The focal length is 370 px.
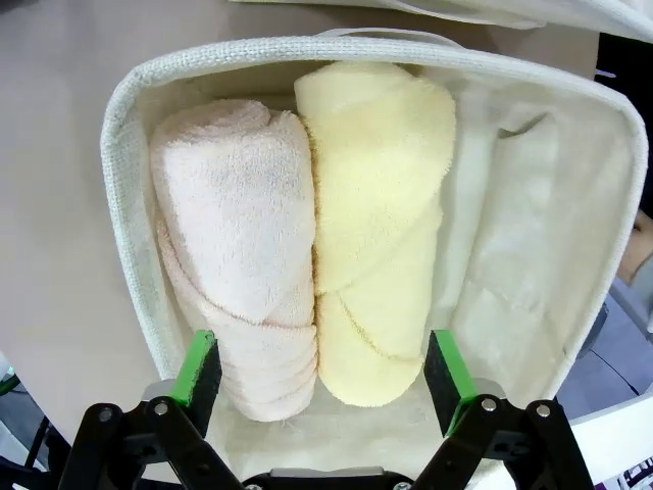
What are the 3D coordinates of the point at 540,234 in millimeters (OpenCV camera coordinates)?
(138, -12, 213)

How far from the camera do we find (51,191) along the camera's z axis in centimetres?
22.4

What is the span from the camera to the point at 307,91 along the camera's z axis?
14.1 centimetres

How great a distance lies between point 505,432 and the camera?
0.085 meters

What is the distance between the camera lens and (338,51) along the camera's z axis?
97mm

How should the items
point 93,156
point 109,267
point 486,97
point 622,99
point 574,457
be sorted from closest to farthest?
1. point 574,457
2. point 622,99
3. point 486,97
4. point 93,156
5. point 109,267

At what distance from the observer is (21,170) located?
213 millimetres

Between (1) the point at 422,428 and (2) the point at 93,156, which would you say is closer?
(2) the point at 93,156

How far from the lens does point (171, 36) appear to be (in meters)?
0.184

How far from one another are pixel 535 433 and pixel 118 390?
39.5 centimetres

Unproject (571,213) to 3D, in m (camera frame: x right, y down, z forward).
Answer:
(0.143, -0.022, 0.184)

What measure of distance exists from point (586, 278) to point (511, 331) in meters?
0.088

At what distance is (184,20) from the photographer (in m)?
0.180

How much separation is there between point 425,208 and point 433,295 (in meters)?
0.136

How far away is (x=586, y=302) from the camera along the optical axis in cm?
17.0

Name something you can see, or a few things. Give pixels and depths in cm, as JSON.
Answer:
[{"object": "cream towel", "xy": [240, 254], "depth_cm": 15.7}, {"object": "pale yellow towel", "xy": [378, 224], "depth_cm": 16.6}]

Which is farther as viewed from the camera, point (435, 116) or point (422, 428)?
point (422, 428)

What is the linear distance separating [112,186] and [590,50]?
30.6 cm
